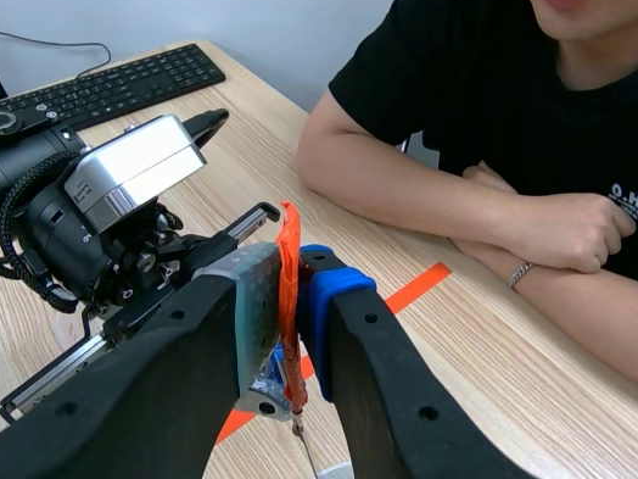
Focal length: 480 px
Operator: What's the depth to pixel (505, 67)? Report lengths in metres.
Robot: I'd say 0.488 meters.
Operator: Let me know the depth of pixel (421, 12). Report lengths in metres.
Robot: The depth is 0.504 meters.
Operator: Compare pixel (161, 227) with pixel (603, 383): which one is closer to the camera?
Robot: That's pixel (161, 227).
Operator: Tell me the distance from the camera to pixel (393, 94). Report lengths in metres.
Robot: 0.533 meters from the camera.
Operator: Which sits closer to the camera, pixel (37, 150) or pixel (598, 383), in this frame?
Robot: Pixel (37, 150) is nearer the lens.
